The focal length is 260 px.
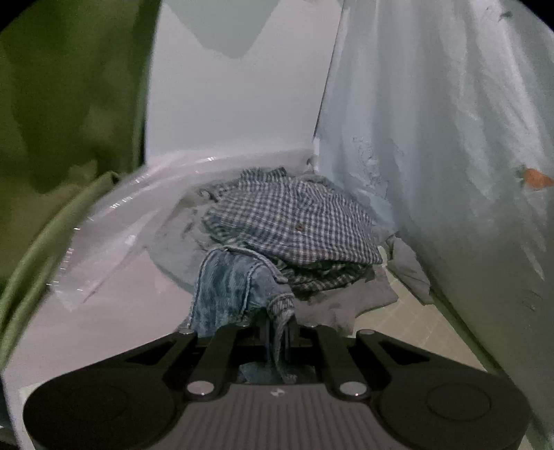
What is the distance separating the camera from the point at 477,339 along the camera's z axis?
361 mm

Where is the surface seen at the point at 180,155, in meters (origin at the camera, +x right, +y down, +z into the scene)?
(-0.167, -0.169, 0.396)

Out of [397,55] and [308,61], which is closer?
[397,55]

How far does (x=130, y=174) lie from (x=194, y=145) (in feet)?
0.399

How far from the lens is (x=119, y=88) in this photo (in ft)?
0.949

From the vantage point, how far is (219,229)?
0.341 meters

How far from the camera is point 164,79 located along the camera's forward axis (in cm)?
30.7

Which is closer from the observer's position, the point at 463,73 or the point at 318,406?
the point at 318,406

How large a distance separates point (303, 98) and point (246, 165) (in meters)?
0.193

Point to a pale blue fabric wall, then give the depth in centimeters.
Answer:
(432, 120), 32.2 centimeters

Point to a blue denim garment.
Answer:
[235, 283]

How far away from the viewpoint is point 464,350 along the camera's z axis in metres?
0.352

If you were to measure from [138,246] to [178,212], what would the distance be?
0.088 meters

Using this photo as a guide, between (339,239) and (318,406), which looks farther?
(339,239)

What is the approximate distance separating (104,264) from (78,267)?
3.9 cm

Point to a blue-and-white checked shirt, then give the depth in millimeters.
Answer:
[293,221], 353 millimeters

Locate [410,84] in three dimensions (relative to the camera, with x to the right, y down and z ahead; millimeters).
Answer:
(223, -289, 329)

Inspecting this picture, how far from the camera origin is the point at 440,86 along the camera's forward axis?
0.925ft

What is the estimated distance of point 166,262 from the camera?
320 mm

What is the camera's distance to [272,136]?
481mm
